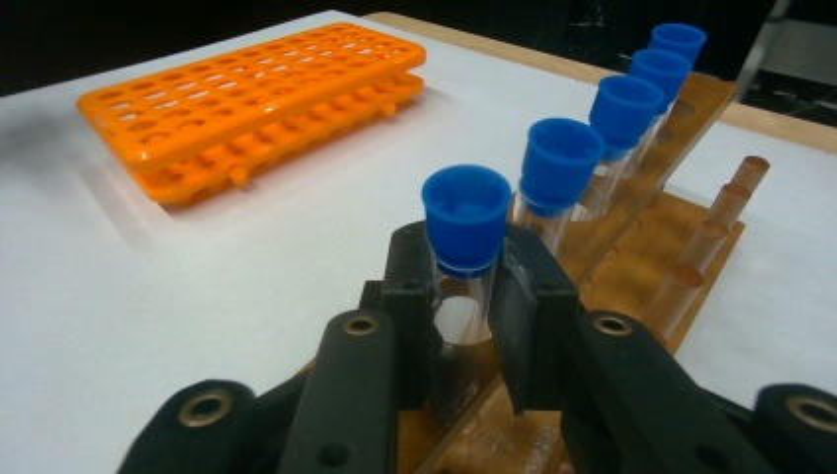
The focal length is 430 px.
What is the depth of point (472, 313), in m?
0.09
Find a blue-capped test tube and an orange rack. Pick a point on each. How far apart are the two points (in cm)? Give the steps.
Blue-capped test tube: pixel (466, 192), depth ≈ 7.7 cm
Orange rack: pixel (198, 123), depth ≈ 27.8 cm
Difference across the image ≈ 16.5 cm
Depth difference = 27.8 - 7.7 = 20.1 cm
Straight-line distance = sqrt(difference across the image^2 + depth difference^2) = sqrt(16.5^2 + 20.1^2) = 26.0 cm
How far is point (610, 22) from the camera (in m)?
1.77
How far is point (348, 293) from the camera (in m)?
0.23
